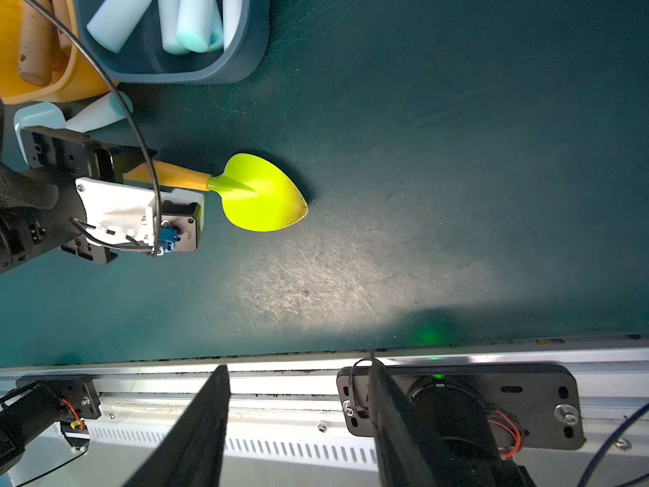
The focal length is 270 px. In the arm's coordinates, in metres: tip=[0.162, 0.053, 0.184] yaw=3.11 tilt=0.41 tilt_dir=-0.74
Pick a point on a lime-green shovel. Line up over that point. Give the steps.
Lime-green shovel: pixel (265, 203)
Spot straight below the gripper: (358, 249)
Gap right in the picture ≈ -0.091 m
Gap up in the picture ≈ 0.039 m
Picture right, in the arm's axes = (cos(yaw), sin(yaw)) = (cos(3.11), sin(3.11)) = (-1.000, 0.032)
Picture up, in the arm's axes = (-sin(yaw), cos(yaw)) = (-0.032, -1.000)
Move = gap right * picture right + gap up * picture up = -0.091 * (-1.000, 0.032) + 0.039 * (-0.032, -1.000) = (0.090, -0.042) m
Target = tip + move = (0.162, 0.053) + (0.090, -0.042) = (0.252, 0.011) m
Distance to move = sqrt(0.090^2 + (-0.042)^2) = 0.099 m
Lined up before moving (within 0.02 m)? 0.099 >= 0.02, so no
